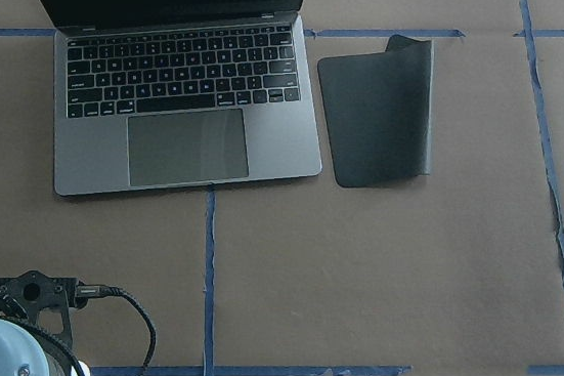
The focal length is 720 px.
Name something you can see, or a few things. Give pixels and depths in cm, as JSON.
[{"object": "grey laptop", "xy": [207, 35], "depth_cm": 88.8}]
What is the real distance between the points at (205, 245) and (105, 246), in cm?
11.1
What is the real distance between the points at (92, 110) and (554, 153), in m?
0.551
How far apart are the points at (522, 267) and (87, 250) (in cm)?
48.4
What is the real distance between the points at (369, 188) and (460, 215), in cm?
10.8
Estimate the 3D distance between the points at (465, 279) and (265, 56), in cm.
34.4
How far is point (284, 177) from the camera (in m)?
0.828
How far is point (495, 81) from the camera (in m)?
0.883
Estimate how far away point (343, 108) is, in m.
0.860
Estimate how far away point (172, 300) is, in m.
0.787
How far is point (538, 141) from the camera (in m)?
0.852
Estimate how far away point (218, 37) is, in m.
0.888
